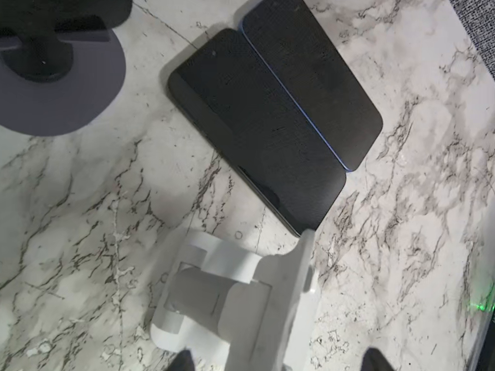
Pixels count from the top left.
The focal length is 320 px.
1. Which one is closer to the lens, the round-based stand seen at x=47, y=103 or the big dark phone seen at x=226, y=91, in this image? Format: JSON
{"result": "round-based stand"}
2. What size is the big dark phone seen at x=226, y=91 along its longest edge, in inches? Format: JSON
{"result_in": 5.6}
